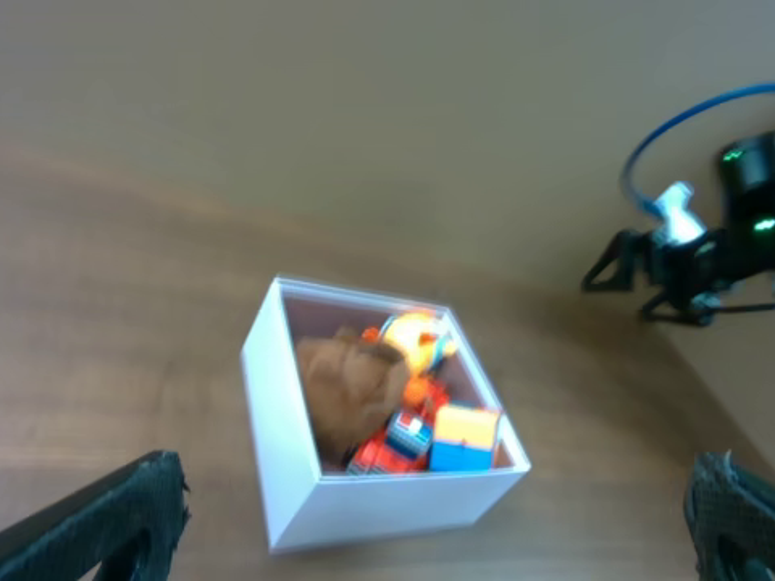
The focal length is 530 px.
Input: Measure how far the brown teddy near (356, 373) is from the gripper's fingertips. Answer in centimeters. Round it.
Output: 32 centimeters in a straight line.
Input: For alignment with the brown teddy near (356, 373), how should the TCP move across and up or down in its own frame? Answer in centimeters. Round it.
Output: The gripper should go 6 centimeters left and 16 centimeters down.
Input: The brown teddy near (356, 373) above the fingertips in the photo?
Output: Yes.
